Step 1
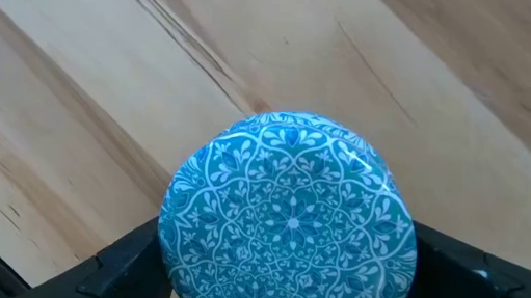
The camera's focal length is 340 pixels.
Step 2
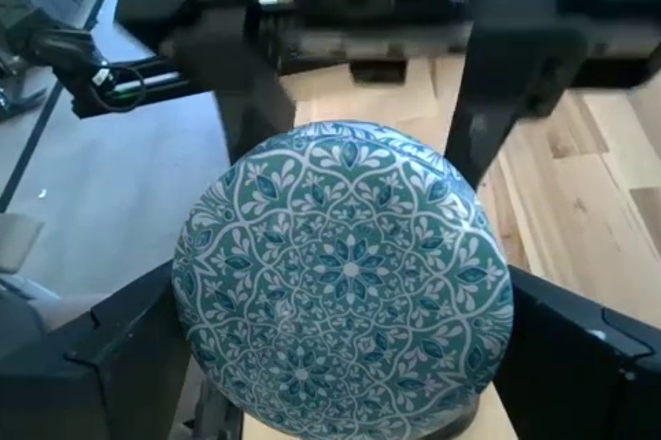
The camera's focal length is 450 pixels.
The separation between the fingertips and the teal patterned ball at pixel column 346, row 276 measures 3 cm.
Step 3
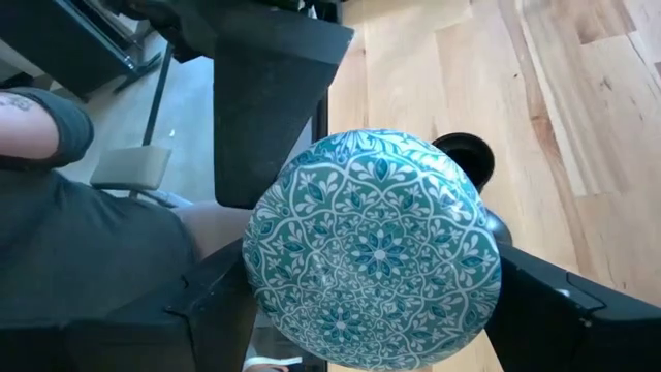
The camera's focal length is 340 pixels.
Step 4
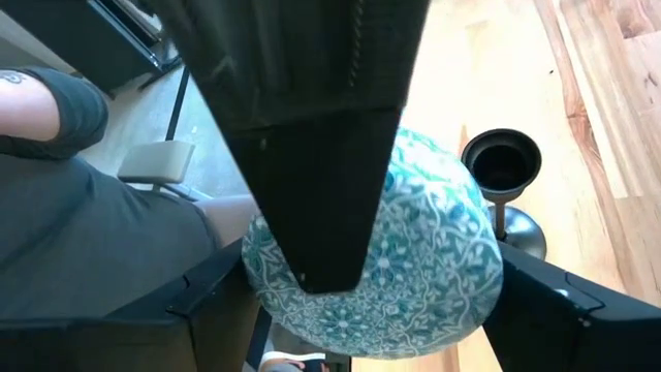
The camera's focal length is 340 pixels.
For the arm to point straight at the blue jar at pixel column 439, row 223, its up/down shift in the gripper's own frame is 2 cm up.
